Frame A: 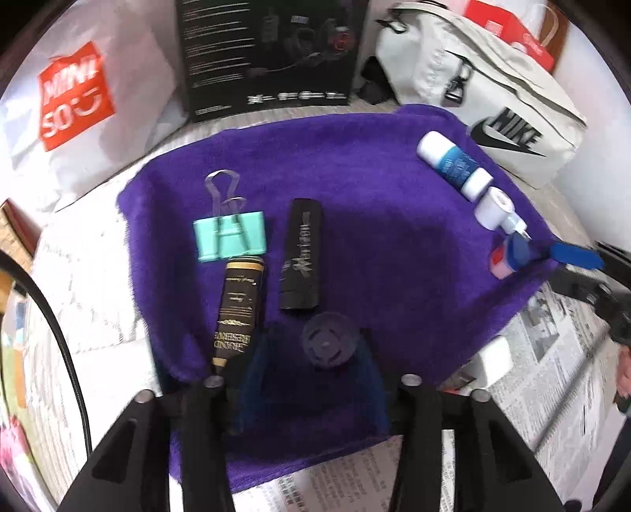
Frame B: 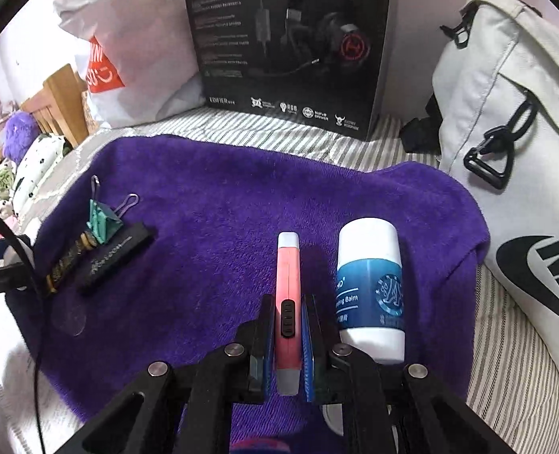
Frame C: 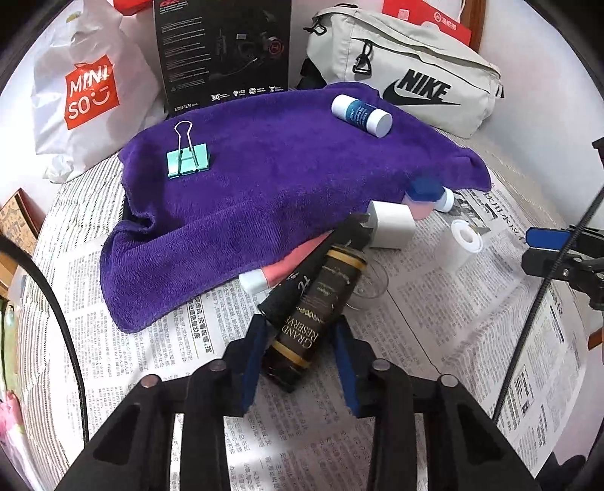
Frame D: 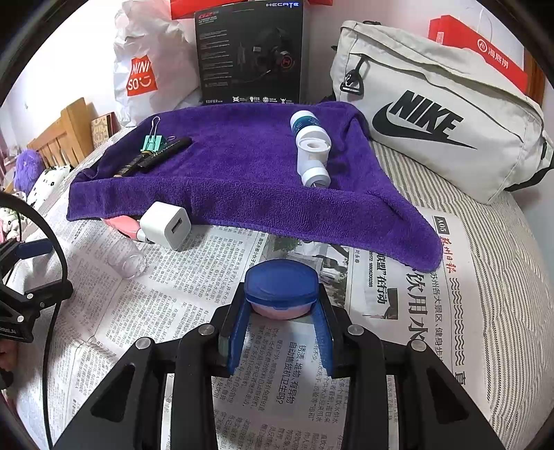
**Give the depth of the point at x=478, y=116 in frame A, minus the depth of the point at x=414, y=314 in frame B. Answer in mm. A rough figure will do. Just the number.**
78

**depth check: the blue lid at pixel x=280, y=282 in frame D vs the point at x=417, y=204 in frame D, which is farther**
point at x=417, y=204 in frame D

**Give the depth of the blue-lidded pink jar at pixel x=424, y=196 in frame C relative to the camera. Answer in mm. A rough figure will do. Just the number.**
154

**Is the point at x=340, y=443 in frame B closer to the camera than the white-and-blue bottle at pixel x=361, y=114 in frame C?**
yes

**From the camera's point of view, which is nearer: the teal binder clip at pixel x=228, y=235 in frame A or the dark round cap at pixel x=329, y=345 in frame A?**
dark round cap

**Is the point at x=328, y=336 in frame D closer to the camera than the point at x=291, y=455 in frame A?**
yes

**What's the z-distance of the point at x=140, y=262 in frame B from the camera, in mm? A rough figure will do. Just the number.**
159

